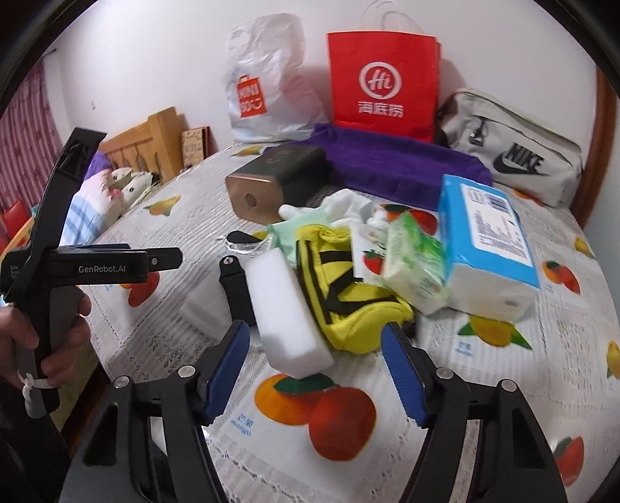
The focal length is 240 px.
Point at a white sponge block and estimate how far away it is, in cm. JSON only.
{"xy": [295, 348], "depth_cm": 12.4}
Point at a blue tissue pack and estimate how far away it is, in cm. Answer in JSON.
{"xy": [491, 278], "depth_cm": 14.2}
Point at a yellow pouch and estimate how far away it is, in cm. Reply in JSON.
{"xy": [352, 313], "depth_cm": 15.3}
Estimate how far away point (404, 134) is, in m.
0.421
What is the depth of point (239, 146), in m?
0.543
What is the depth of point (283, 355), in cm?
12.5
